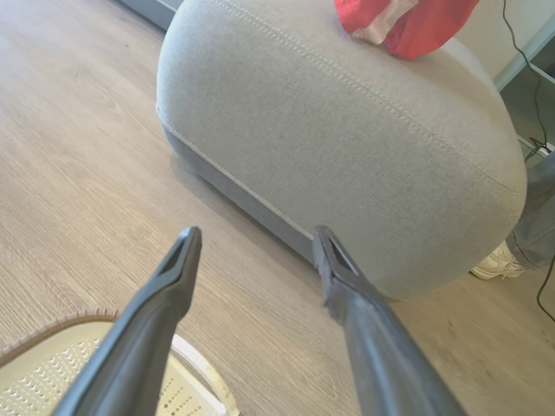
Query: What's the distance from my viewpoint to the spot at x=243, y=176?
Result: It's about 17.9 inches away.
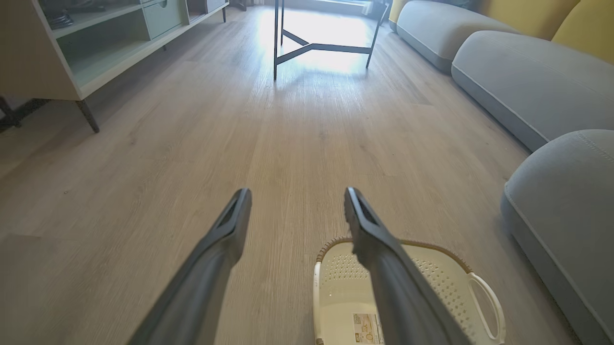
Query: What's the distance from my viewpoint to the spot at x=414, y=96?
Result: It's about 52.7 inches away.
